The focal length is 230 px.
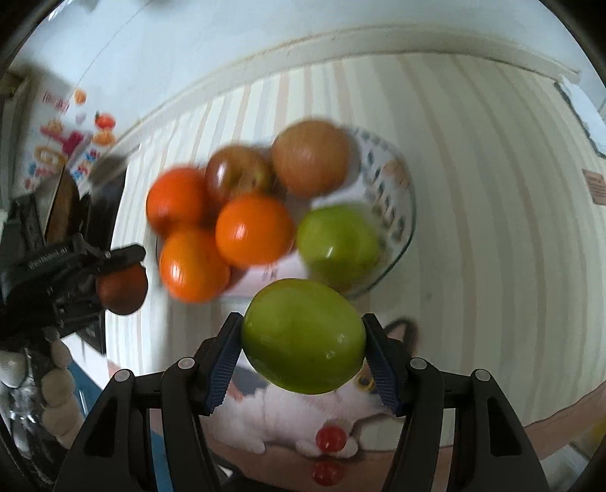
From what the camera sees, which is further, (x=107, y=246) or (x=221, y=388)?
(x=107, y=246)

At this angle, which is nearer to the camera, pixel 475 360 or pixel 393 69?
pixel 475 360

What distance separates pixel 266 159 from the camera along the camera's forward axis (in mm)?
186

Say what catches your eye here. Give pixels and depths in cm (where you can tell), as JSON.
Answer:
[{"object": "pale edge strip", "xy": [341, 49]}, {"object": "colourful box", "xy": [64, 144]}, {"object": "bowl", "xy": [401, 226], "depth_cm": 16.2}, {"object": "striped cloth", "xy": [492, 226], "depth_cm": 15.5}, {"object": "green apple", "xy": [303, 335], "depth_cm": 8.5}]

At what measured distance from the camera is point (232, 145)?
180 millimetres

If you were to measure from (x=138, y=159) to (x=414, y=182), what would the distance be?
19.93 inches

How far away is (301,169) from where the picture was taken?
0.162 meters

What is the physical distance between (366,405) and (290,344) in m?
0.136

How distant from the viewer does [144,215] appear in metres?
0.320

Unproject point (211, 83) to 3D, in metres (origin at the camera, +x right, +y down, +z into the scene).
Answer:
(-0.148, -0.288, 0.286)

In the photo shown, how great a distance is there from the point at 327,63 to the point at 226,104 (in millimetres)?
171

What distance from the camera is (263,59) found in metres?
0.253

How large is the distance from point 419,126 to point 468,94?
0.345 ft

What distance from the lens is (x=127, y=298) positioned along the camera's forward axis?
0.513 feet

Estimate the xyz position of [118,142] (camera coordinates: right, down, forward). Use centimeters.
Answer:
(-43.2, -27.4, 37.8)

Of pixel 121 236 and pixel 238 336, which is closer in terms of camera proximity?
pixel 238 336

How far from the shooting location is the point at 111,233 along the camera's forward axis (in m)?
0.359

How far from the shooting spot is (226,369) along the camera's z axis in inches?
3.15
